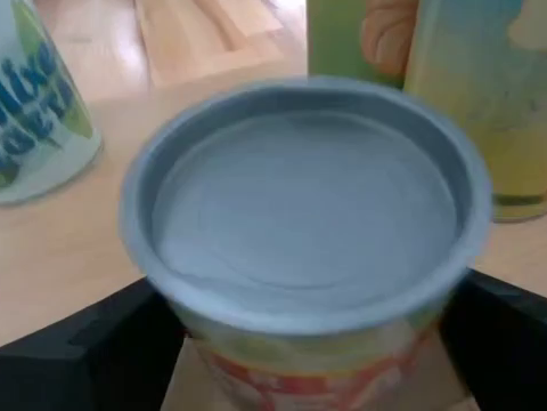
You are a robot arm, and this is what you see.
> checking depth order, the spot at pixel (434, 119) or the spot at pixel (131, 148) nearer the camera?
The spot at pixel (434, 119)
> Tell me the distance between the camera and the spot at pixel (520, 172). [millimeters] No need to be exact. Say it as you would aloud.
One hundred eight millimetres
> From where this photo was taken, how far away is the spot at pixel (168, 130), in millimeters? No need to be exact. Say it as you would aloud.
Seventy-nine millimetres
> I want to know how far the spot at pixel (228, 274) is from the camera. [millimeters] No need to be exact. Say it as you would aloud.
Sixty-six millimetres
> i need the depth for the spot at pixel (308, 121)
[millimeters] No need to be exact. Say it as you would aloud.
Eighty-six millimetres
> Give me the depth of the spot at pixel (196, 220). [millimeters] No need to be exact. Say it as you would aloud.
Seventy-three millimetres
